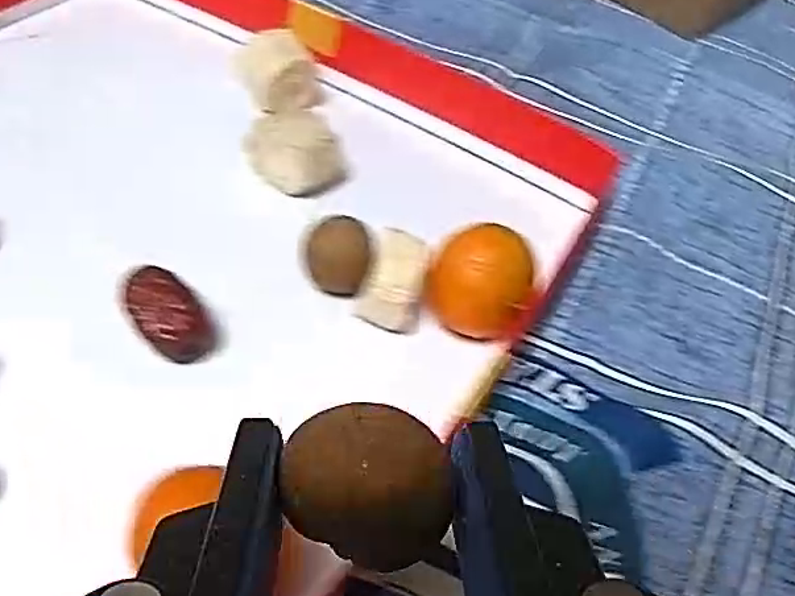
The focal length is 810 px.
If they were exactly equal in size, which would fill less of the frame: the orange seen at (480, 284) or the dark brown round fruit seen at (363, 474)?
the orange
With one ping from a sonar on the camera, would it pick up the echo off the orange seen at (480, 284) after the one off the dark brown round fruit seen at (363, 474)?
yes
